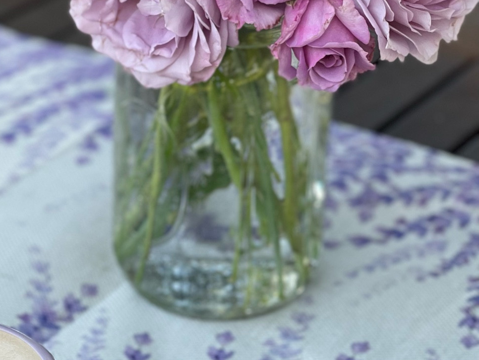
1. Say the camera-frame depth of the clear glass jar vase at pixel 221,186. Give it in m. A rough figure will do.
0.74 meters
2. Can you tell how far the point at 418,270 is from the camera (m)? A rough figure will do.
0.80 meters
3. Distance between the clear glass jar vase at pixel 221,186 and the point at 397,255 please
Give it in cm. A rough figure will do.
12 centimeters
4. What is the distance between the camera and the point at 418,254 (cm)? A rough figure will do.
82 centimeters
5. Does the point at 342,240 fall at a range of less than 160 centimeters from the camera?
yes
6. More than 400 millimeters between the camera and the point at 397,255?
yes
